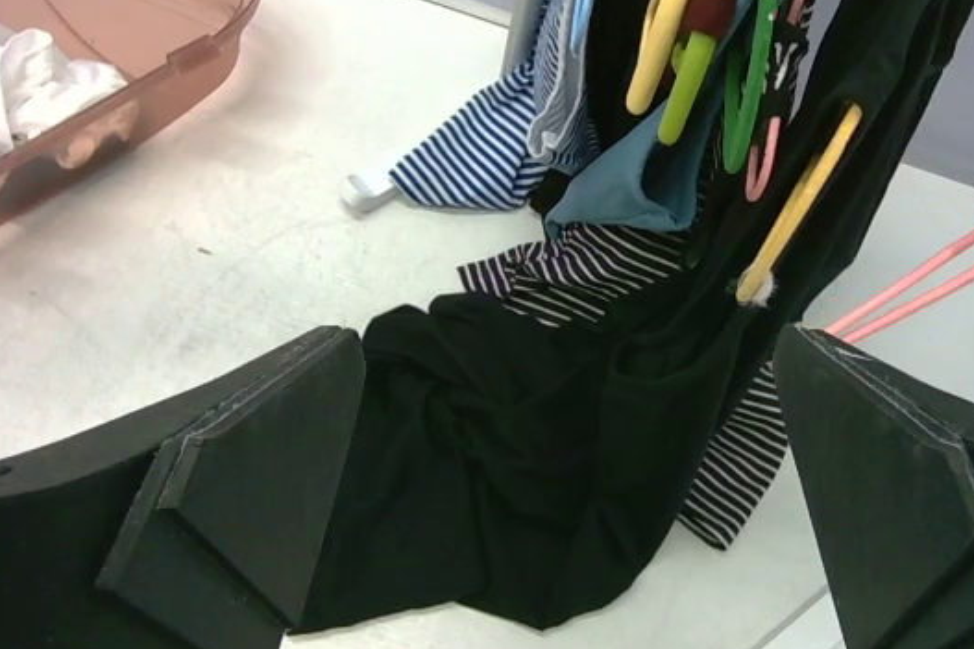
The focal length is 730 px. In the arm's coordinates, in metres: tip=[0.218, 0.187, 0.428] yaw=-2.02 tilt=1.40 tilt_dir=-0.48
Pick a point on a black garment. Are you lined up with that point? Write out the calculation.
Black garment: at (518, 483)
Spot straight below the gripper: (454, 562)
Error right in the image ≈ 0.038 m
Error up in the image ≈ 0.048 m
Image right, in the arm's axes = (cos(yaw), sin(yaw)) = (cos(-2.02), sin(-2.02)) = (-0.434, -0.901)
Image up, in the arm's axes = (-sin(yaw), cos(yaw)) = (0.901, -0.434)
Move = error right · image right + error up · image up = 0.038 · (-0.434, -0.901) + 0.048 · (0.901, -0.434) = (0.027, -0.055) m
Target = tip + move = (0.218, 0.187) + (0.027, -0.055) = (0.245, 0.132) m
Length of the move = √(0.027² + (-0.055)²) = 0.061 m
Lined up (within 0.02 m)? 0.061 ≥ 0.02, so no
